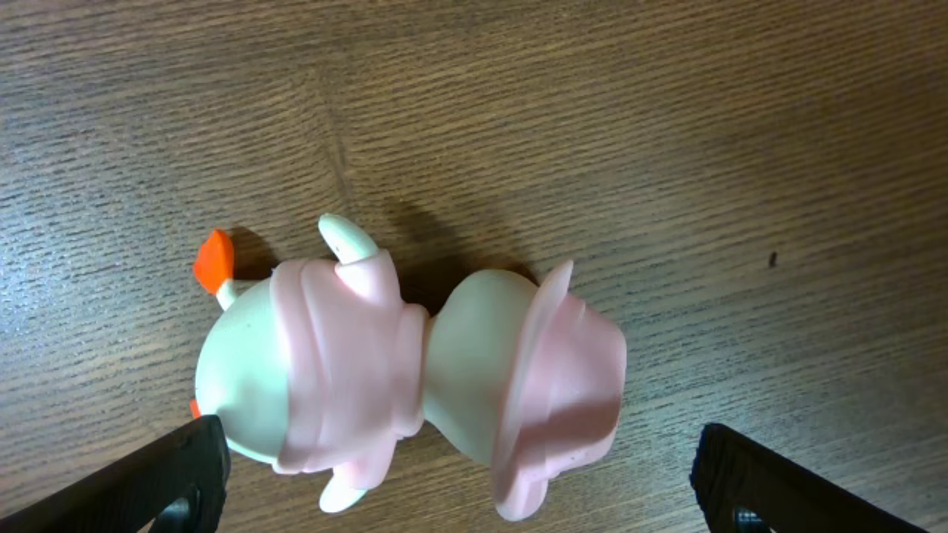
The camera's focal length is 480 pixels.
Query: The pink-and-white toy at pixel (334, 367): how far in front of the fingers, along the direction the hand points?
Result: 1.7 centimeters.
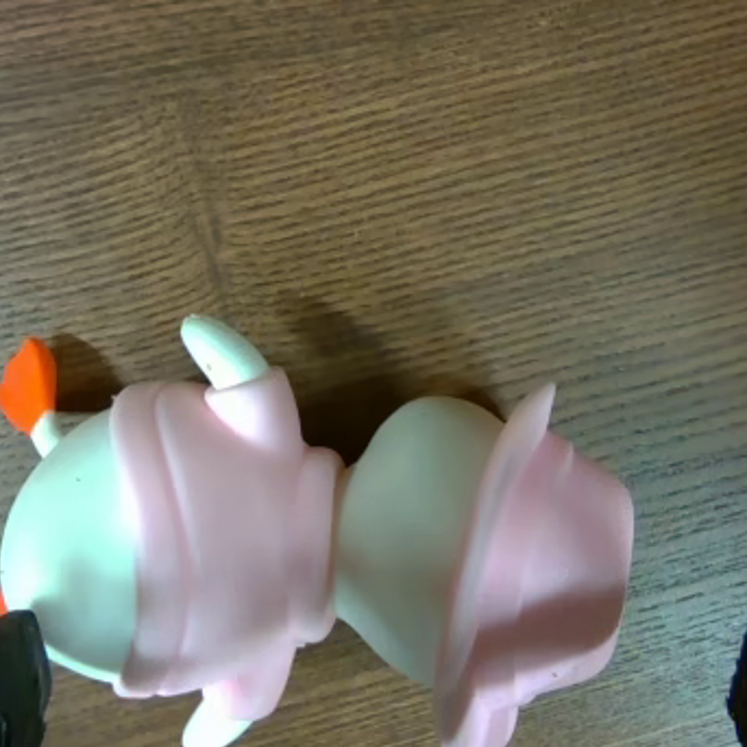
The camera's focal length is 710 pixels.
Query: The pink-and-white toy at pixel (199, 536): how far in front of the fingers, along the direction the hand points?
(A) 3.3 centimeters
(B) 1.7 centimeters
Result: B
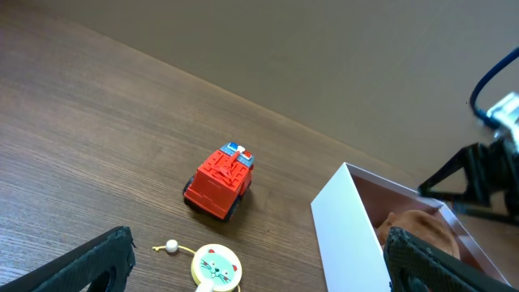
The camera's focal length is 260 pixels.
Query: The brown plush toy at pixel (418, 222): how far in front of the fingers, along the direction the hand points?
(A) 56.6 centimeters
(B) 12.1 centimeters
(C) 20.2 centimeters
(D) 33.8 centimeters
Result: C
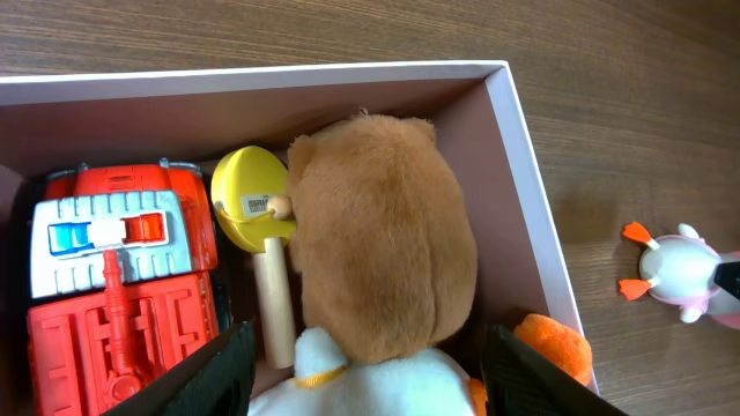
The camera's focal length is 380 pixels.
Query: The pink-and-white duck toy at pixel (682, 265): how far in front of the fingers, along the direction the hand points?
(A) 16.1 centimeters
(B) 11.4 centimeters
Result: A
